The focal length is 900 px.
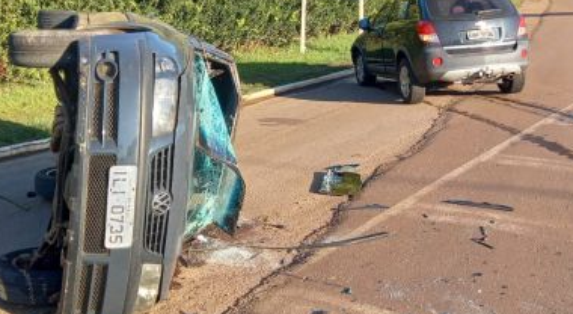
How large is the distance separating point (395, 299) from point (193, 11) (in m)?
13.7

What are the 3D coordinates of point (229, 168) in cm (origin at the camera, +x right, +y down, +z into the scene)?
(-35, 7, 565)

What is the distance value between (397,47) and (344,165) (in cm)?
546

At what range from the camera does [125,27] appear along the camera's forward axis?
17.4 ft

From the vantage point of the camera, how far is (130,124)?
14.2 feet

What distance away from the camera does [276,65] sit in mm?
18876

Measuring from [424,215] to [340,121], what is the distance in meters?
5.18

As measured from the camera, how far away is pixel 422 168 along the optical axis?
883 cm

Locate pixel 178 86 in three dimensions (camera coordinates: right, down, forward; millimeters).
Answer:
(-547, -356, 4597)

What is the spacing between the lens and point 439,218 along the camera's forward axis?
6.94 m

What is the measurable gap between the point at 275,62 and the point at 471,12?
680 cm

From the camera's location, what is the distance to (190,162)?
15.7 feet

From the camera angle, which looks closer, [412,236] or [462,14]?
[412,236]

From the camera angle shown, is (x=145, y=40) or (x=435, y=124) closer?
(x=145, y=40)

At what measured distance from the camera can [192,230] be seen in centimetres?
548

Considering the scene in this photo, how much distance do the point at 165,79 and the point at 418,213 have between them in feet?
10.5

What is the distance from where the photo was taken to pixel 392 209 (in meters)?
7.28

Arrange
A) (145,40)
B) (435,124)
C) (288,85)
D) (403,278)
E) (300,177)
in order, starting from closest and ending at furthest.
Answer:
(145,40), (403,278), (300,177), (435,124), (288,85)

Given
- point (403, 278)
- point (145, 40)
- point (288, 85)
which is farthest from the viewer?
point (288, 85)

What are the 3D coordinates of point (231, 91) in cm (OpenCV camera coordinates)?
(-41, -49, 669)

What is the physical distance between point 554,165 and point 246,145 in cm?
354

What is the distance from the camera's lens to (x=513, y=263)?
5.85m

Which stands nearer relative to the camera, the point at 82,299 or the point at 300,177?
the point at 82,299
